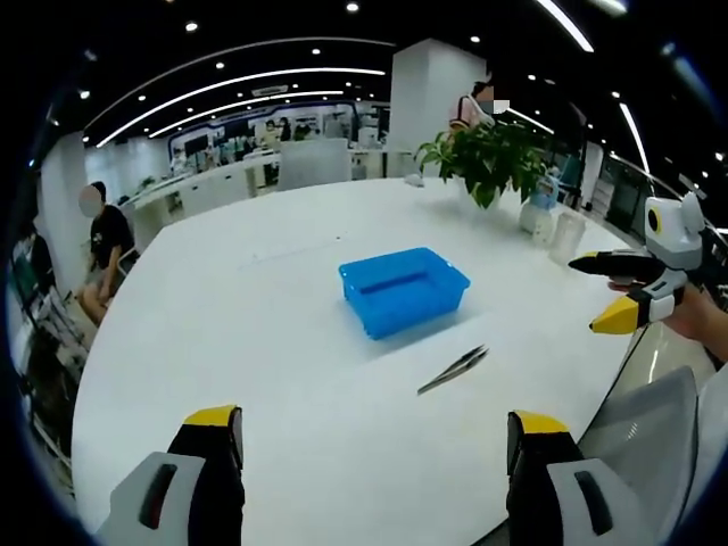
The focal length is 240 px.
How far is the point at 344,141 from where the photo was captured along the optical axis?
1283 millimetres

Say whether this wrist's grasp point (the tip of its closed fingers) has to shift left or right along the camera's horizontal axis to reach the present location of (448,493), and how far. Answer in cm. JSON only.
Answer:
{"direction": "right", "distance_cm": 6.7}

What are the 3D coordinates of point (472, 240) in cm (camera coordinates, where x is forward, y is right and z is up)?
(57.4, 24.7, 13.7)

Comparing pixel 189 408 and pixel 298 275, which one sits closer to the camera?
pixel 189 408

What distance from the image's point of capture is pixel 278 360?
0.949 feet

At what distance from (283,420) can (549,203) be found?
2.780ft

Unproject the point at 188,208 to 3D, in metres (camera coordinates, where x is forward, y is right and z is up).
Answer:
(1.799, -1.938, 0.877)

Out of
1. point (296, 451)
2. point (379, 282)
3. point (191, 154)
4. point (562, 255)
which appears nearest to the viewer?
point (296, 451)

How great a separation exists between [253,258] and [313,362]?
31.9 cm

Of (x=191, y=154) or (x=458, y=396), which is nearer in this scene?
(x=458, y=396)

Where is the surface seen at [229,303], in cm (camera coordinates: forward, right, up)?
(36.9, -26.1, -1.7)

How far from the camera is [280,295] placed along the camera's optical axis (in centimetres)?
39.0

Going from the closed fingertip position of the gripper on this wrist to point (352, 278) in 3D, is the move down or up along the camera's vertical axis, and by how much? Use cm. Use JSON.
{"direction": "up", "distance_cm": 8.3}

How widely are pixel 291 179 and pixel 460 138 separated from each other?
3.571ft

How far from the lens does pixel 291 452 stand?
198 mm

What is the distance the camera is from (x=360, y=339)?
0.322 m

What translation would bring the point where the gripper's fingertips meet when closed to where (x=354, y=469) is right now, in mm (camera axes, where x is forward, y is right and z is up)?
(74, -25, -114)

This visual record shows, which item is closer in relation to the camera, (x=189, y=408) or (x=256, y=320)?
(x=189, y=408)

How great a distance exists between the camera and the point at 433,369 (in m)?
0.286

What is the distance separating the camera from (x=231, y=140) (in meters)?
3.375

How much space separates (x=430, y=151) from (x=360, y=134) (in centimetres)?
269.3

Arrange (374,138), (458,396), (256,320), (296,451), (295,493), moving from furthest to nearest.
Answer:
(374,138) > (256,320) > (458,396) > (296,451) > (295,493)

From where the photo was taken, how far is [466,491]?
0.539ft

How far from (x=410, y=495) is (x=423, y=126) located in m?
3.104

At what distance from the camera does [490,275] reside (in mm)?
454

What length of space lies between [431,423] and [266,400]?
190 millimetres

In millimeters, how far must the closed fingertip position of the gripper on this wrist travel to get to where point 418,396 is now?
159
